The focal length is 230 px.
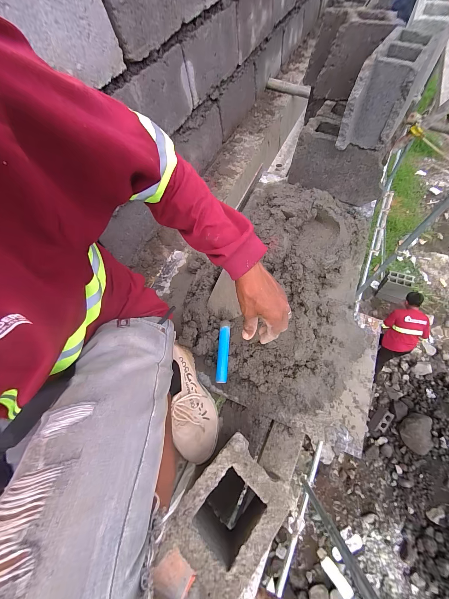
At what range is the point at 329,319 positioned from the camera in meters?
0.648

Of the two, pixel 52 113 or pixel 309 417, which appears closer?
pixel 52 113

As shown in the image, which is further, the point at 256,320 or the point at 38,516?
the point at 256,320

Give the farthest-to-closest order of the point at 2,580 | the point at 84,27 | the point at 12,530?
the point at 84,27, the point at 12,530, the point at 2,580

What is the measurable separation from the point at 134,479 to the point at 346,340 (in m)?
0.595

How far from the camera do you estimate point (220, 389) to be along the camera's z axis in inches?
23.64

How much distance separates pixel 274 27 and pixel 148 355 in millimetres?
1915

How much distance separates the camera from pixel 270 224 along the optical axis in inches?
28.21

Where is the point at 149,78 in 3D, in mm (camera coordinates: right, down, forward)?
(-222, -662, 699)

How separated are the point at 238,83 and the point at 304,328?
4.354 feet

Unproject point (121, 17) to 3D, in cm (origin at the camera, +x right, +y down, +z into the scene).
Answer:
(-24.6, -68.0, 56.5)

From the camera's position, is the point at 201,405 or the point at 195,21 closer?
the point at 201,405

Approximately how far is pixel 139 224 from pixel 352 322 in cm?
80.8

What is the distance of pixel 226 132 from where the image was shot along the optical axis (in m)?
1.227

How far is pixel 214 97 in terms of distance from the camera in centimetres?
102.4

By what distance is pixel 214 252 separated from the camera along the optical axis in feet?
1.183

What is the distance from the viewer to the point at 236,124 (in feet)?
4.221

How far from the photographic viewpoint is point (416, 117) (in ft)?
4.036

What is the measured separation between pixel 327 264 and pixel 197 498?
62.8 centimetres

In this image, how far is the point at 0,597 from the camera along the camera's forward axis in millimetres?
163

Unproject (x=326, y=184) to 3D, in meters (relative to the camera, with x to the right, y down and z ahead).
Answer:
(0.393, -0.437, 0.853)

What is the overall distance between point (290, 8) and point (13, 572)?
242.9 centimetres

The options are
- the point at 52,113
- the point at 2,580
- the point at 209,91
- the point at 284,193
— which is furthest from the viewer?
the point at 209,91
